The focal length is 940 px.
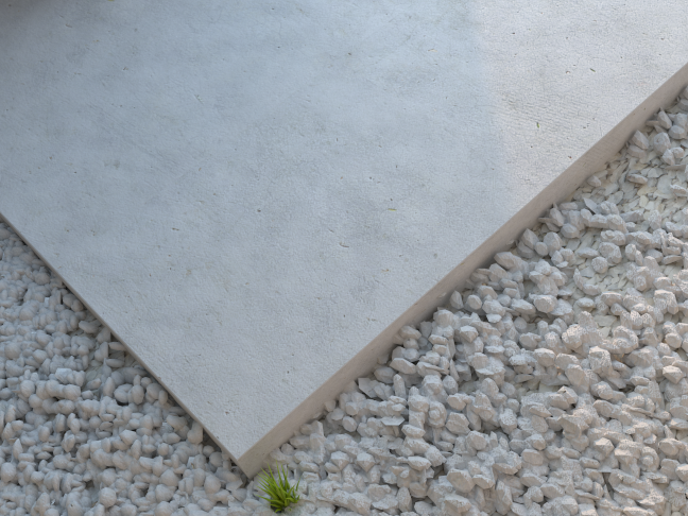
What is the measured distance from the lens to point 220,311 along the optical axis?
2.29m

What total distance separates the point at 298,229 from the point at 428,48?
708mm

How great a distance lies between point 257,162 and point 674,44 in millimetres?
1182

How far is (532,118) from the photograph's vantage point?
247cm

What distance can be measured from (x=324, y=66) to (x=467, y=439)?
4.01ft

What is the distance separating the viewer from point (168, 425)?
7.30ft

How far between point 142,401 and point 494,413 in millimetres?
845

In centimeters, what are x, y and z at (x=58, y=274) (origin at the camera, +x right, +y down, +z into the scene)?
(-73, 4, 245)

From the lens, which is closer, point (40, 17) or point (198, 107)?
point (198, 107)

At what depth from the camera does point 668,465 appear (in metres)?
1.94

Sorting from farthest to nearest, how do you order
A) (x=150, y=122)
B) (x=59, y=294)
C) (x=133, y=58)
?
1. (x=133, y=58)
2. (x=150, y=122)
3. (x=59, y=294)

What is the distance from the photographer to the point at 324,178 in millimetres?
2479

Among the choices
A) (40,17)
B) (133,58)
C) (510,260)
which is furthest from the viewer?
(40,17)

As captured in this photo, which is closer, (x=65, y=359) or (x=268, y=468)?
(x=268, y=468)

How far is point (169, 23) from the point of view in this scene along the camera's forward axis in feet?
9.76

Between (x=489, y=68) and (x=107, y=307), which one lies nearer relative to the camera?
(x=107, y=307)

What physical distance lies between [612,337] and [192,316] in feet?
3.30

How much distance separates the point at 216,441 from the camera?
2129 mm

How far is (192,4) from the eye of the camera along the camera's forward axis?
301 cm

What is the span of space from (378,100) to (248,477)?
1.10 m

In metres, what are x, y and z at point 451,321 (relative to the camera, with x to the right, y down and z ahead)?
(0.26, 0.15, 2.21)

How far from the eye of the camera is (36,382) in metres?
2.33

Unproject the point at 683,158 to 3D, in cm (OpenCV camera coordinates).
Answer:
(90, -26, 245)
